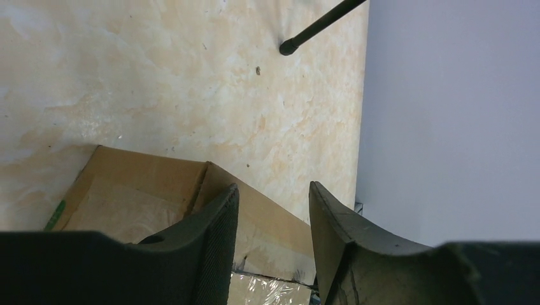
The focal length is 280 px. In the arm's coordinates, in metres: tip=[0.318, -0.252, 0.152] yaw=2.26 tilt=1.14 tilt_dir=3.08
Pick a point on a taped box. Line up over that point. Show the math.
Taped box: at (135, 190)
Where the gripper would land: (135, 162)
Gap right in the image ≈ -0.040 m
Gap up in the image ≈ -0.003 m
Image right, in the arm's axes = (cos(yaw), sin(yaw)) = (cos(2.26), sin(2.26)) = (-0.636, 0.772)
Image up, in the arm's axes = (-sin(yaw), cos(yaw)) = (-0.772, -0.636)
Move = gap right × image right + gap up × image up = -0.040 × (-0.636, 0.772) + (-0.003) × (-0.772, -0.636) = (0.028, -0.029) m
Target = tip + move = (0.318, -0.252) + (0.028, -0.029) = (0.346, -0.281) m
Distance to move = √(0.028² + (-0.029)²) = 0.040 m
Lined up already (within 0.02 m)? 0.040 ≥ 0.02, so no
